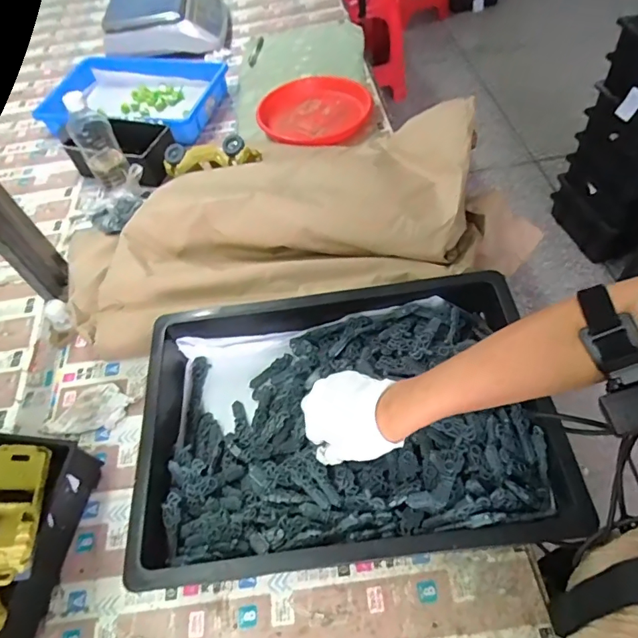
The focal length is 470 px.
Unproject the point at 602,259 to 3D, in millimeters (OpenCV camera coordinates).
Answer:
(869, -183, 1415)

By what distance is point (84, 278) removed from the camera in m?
0.689

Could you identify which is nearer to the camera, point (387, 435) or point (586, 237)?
point (387, 435)

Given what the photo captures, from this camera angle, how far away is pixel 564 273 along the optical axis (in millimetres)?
1442

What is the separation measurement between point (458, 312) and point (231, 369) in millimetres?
312

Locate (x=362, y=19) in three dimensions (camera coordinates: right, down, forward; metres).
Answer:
(0.150, -1.021, 1.592)

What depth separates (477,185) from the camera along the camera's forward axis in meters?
1.691

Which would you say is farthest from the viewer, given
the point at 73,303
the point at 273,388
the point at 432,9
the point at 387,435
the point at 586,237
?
the point at 432,9

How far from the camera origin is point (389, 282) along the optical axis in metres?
0.615

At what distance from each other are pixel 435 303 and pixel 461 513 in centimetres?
25.8

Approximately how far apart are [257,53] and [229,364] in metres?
0.779

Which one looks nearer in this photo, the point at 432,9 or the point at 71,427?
the point at 71,427

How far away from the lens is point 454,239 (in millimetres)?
627

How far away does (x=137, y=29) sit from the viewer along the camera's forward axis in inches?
40.99

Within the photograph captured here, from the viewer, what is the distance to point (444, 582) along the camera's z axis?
490mm

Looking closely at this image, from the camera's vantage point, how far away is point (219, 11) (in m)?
1.140

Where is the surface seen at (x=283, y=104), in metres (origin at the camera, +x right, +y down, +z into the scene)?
(-0.070, -0.432, 0.945)

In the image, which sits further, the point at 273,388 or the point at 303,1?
the point at 303,1

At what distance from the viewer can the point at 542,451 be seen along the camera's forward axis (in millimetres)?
480

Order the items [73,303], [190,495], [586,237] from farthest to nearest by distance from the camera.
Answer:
[586,237], [73,303], [190,495]

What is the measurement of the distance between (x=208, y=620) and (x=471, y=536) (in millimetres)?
288

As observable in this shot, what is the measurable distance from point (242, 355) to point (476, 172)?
1.366 metres

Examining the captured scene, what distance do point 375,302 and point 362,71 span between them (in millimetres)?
637
